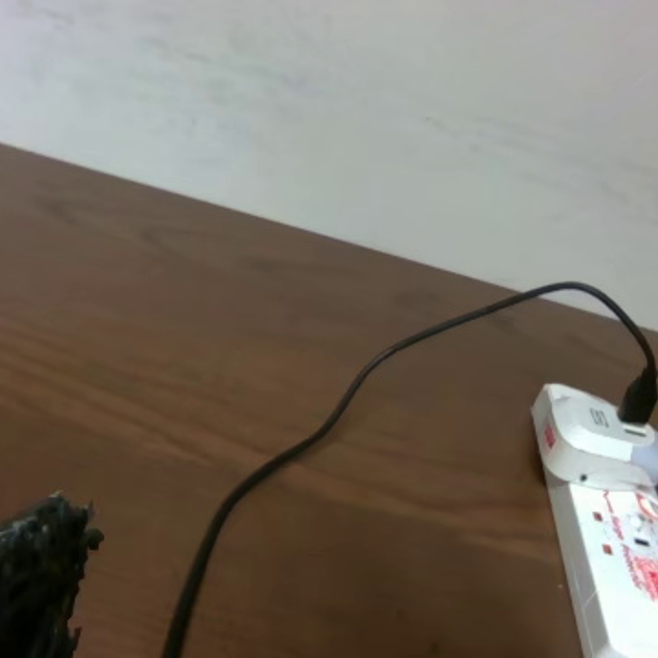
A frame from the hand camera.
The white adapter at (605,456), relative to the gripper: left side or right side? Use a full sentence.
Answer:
From the hand's current position, the white adapter at (605,456) is to the right.
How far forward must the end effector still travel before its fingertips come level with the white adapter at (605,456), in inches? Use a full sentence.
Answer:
In the gripper's forward direction, the gap from the tips to the white adapter at (605,456) measures 7.8 in.
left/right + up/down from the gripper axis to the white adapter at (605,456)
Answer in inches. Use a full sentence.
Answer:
The sideways and vertical offset from the gripper's axis to the white adapter at (605,456) is 5.3 in to the right and 5.2 in down.
